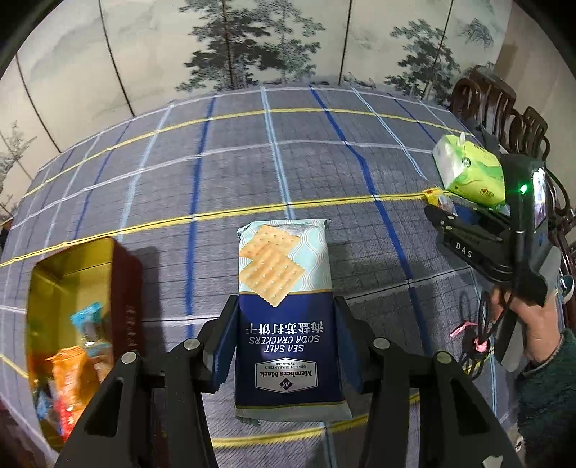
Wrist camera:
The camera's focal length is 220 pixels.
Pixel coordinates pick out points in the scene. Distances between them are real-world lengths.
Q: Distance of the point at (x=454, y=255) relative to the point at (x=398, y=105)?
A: roughly 15.4 inches
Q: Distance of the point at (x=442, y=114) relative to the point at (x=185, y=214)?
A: roughly 25.2 inches
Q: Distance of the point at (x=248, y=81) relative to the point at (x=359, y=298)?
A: roughly 36.3 inches
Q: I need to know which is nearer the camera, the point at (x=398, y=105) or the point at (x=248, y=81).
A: the point at (x=398, y=105)
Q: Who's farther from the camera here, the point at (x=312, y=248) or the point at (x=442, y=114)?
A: the point at (x=442, y=114)
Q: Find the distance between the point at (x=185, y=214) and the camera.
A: roughly 9.0 inches
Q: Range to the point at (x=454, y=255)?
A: roughly 8.2 inches
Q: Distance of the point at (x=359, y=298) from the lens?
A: roughly 7.4 inches
